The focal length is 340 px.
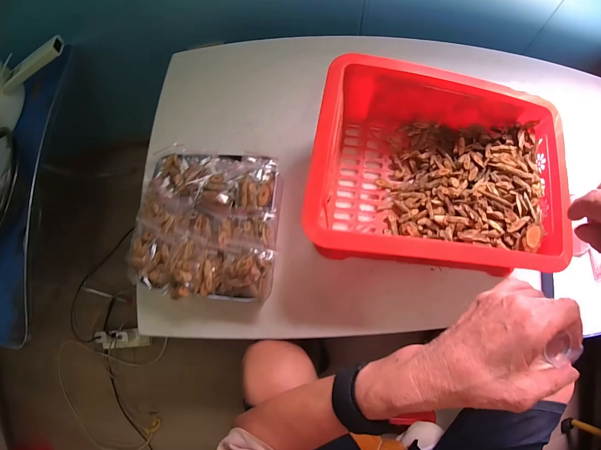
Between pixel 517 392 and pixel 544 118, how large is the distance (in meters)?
0.35

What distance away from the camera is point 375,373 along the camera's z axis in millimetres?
227

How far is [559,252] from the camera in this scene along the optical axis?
289 mm

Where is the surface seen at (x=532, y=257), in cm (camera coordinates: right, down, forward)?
(23.8, 3.2, 29.0)

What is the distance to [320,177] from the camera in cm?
32.4

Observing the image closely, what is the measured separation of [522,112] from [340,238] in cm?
29.8

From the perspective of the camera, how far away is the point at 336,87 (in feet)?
1.12

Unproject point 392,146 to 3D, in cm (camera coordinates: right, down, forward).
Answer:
(12.2, -10.9, 44.0)

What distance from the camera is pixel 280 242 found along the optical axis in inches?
17.77

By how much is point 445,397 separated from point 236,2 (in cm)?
69.0

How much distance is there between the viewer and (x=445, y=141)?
1.390 feet

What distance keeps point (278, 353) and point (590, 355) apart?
2.756 feet

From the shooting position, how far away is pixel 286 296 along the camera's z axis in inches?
16.97

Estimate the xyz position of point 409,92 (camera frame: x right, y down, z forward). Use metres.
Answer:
(0.128, -0.166, 0.379)

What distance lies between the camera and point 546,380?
16.4 centimetres

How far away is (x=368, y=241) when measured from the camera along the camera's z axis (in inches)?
12.22
